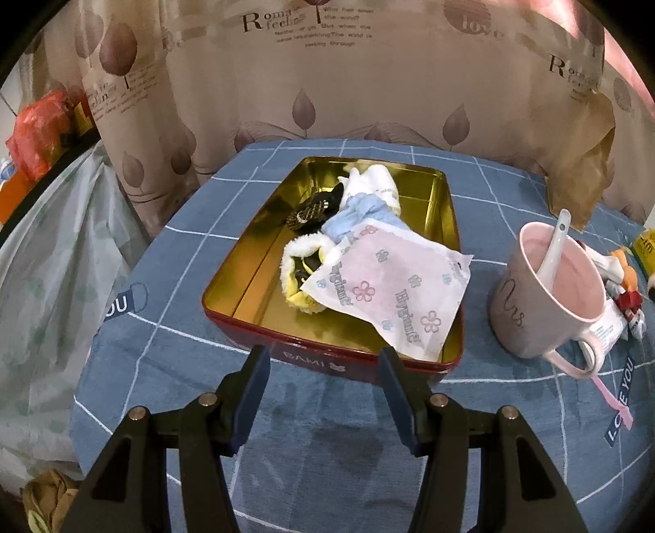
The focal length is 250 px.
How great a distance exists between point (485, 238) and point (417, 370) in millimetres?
206

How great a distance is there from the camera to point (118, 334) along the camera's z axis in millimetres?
201

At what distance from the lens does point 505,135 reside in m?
0.325

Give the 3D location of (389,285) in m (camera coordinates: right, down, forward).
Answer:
(0.042, 0.002, 0.158)

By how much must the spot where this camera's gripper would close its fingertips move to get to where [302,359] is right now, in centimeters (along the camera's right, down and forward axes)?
(-1.4, 1.7, 3.3)

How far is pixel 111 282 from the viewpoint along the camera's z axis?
468mm

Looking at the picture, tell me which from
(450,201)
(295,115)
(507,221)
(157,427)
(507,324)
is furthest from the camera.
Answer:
(295,115)

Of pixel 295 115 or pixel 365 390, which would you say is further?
pixel 295 115

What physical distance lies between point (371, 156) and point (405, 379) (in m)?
0.381

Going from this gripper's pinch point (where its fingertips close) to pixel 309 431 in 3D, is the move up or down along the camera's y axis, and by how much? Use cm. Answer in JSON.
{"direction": "down", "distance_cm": 6.5}

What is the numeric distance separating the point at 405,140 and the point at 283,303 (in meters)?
0.395

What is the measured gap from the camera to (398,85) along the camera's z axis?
319 mm

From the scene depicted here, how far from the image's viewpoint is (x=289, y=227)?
0.906 ft

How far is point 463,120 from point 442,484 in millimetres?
512

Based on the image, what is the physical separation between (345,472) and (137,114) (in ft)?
2.127

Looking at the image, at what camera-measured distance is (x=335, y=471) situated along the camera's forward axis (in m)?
0.130

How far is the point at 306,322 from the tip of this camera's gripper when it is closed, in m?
0.074

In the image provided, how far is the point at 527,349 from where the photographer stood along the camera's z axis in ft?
0.477

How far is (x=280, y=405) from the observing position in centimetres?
16.2

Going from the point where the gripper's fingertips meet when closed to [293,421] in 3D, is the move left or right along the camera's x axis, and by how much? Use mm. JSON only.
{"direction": "left", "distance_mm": 20}

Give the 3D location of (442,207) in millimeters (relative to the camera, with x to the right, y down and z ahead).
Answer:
(128, -80, 239)

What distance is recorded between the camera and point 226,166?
392 mm

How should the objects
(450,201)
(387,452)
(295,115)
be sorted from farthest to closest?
(295,115) → (450,201) → (387,452)

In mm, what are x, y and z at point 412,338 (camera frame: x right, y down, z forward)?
(53, 33, 140)

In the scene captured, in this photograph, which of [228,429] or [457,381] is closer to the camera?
[228,429]

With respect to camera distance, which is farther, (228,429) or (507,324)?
(507,324)
